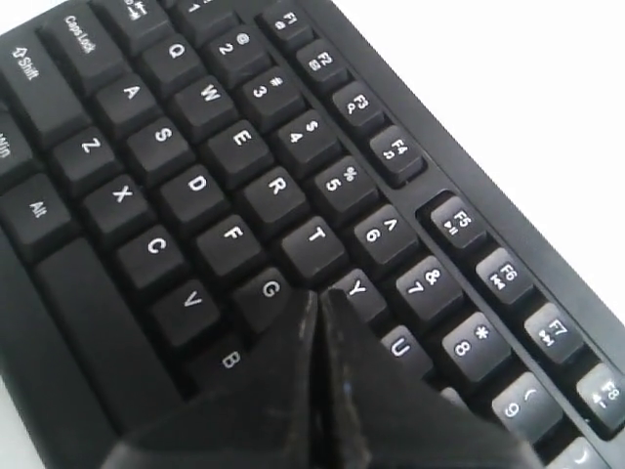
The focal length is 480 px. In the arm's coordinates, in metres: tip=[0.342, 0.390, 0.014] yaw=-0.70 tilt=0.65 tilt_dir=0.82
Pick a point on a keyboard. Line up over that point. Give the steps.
Keyboard: pixel (209, 158)
Going straight down, the gripper lands at: (316, 351)
Gap right in the picture ≈ -0.033 m
Gap up in the picture ≈ 0.055 m
Picture right, in the arm's axes = (cos(yaw), sin(yaw)) = (cos(-0.70), sin(-0.70)) = (0.765, -0.644)
Picture up, in the arm's axes = (-sin(yaw), cos(yaw)) = (0.644, 0.765)
Move = gap right × picture right + gap up × picture up = -0.033 × (0.765, -0.644) + 0.055 × (0.644, 0.765) = (0.010, 0.063) m
Goal = tip + move = (0.342, 0.390) + (0.010, 0.063) = (0.352, 0.453) m
Length of the move = √(0.010² + 0.063²) = 0.064 m
Lined up to begin with (within 0.02 m)? 0.064 ≥ 0.02, so no
